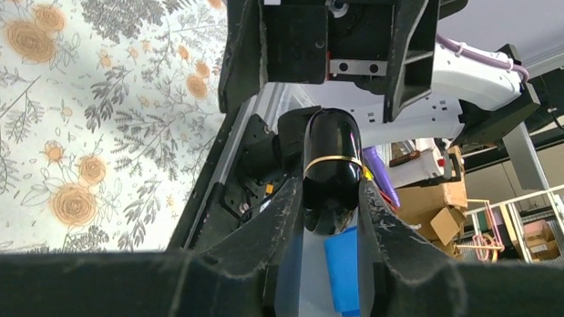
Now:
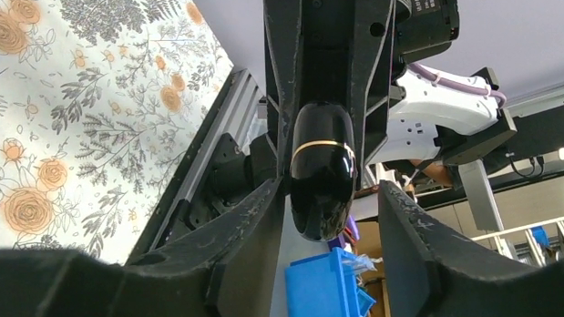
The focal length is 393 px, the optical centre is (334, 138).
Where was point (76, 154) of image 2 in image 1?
[112, 149]
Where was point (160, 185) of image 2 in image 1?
[194, 171]
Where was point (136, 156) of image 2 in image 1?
[168, 145]
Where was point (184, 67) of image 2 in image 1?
[207, 54]
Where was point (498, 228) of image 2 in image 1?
[543, 187]
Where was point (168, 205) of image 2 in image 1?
[204, 188]
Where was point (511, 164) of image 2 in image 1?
[554, 120]
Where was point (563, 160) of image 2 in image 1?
out of view
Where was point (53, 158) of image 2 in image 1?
[91, 155]
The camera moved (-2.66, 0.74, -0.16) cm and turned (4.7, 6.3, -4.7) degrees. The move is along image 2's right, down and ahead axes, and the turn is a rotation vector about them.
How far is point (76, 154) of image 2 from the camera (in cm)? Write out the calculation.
In image 1: (112, 149)
Lens distortion: small
With the camera's turn undone = (112, 149) rotated by (-4.7, -6.3, 4.7) degrees = (48, 162)
Shift in x = 48 − 76 = -28 px
Pixels from centre = 48 − 334 = -286 px
Depth = (focal length × move right − pixels from centre × move ahead) ÷ shift = (393 × (-2.66) − (-286) × (-0.16)) ÷ (-28) = (-1045.38 − 45.76) ÷ (-28) = -1091.14 ÷ (-28) = 39.0 cm
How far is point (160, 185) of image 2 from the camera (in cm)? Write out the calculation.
In image 1: (194, 171)
Lens distortion: small
With the camera's turn undone = (194, 171) rotated by (-4.7, -6.3, 4.7) degrees = (138, 192)
Shift in x = 138 − 160 = -22 px
Pixels from centre = 138 − 334 = -196 px
Depth = (focal length × move right − pixels from centre × move ahead) ÷ shift = (393 × (-2.66) − (-196) × (-0.16)) ÷ (-22) = (-1045.38 − 31.36) ÷ (-22) = -1076.74 ÷ (-22) = 48.9 cm
